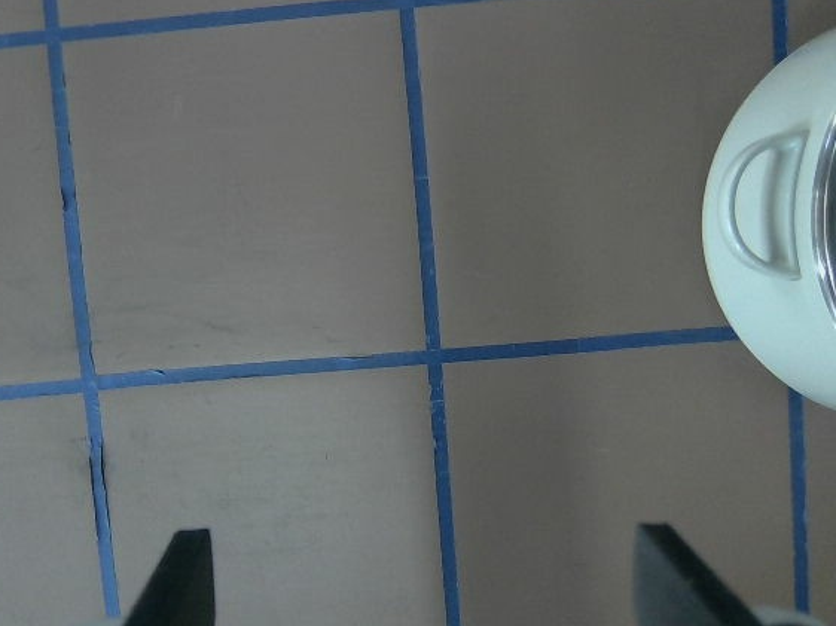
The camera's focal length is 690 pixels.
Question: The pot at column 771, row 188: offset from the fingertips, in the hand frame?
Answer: right by 19.2 cm, up by 9.1 cm, forward by 19.5 cm

